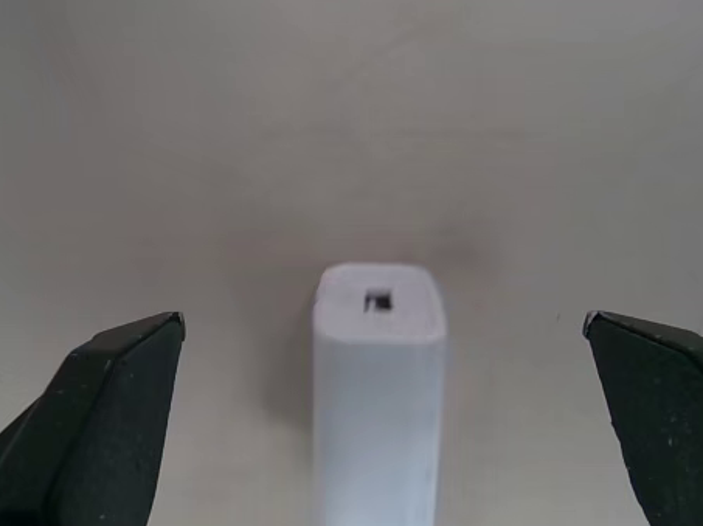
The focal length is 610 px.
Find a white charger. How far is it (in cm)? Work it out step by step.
Location: (376, 435)
Opposite edges: (314, 415), (441, 415)
Apparent size = 441 - 314 = 127 px
Physical size: about 2.3 cm
Depth = focal length * physical size / apparent size = 610 * 2.3 / 127 = 11.0 cm
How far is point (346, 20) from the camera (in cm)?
11.2
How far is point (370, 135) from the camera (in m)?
0.120
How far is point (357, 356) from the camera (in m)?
0.102
